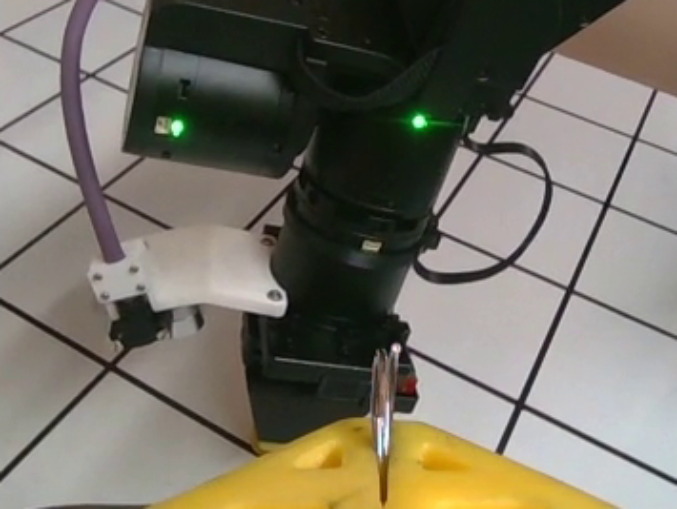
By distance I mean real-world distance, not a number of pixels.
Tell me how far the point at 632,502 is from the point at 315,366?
19.7 centimetres

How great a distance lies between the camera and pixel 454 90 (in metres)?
0.238

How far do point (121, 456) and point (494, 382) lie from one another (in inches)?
7.94

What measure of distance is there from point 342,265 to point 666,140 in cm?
43.8

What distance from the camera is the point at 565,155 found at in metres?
0.586

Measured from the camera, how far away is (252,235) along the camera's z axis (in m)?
0.321

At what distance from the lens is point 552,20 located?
8.60 inches

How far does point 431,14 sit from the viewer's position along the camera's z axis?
0.224 m

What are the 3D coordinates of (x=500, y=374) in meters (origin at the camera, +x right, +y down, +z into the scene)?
(0.093, 0.068, 0.434)

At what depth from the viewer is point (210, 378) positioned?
0.415 m

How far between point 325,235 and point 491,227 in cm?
26.0

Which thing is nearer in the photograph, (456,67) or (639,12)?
(456,67)

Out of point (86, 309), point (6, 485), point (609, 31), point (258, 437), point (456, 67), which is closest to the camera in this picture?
point (456, 67)

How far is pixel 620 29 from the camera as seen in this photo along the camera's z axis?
0.718m

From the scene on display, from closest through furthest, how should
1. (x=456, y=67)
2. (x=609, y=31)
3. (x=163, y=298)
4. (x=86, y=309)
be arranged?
1. (x=456, y=67)
2. (x=163, y=298)
3. (x=86, y=309)
4. (x=609, y=31)

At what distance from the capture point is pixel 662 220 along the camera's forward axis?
54.4cm

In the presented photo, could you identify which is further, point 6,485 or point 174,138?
point 6,485

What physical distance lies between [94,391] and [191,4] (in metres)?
0.243

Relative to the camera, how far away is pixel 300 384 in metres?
0.315

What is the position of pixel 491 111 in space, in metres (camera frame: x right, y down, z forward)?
(0.051, -0.048, 0.247)

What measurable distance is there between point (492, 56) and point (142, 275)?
0.522 feet

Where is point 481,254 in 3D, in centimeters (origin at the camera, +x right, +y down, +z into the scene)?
(9.5, 0.0, 49.9)

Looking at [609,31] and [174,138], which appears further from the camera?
[609,31]
